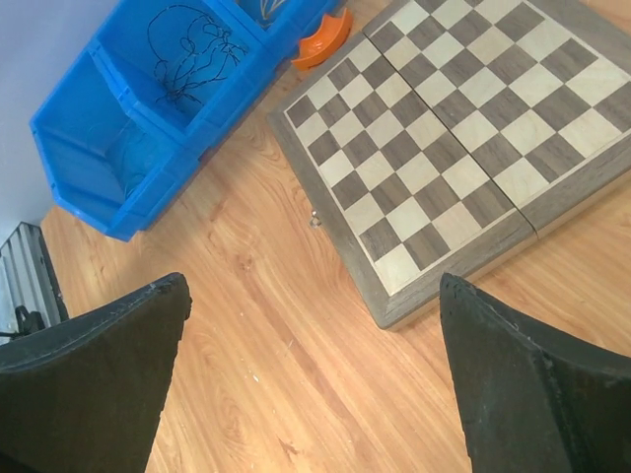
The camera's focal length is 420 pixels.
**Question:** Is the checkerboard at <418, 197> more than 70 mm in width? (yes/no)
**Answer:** Yes.

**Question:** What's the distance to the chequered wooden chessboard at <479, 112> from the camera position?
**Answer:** Maybe 360 mm.

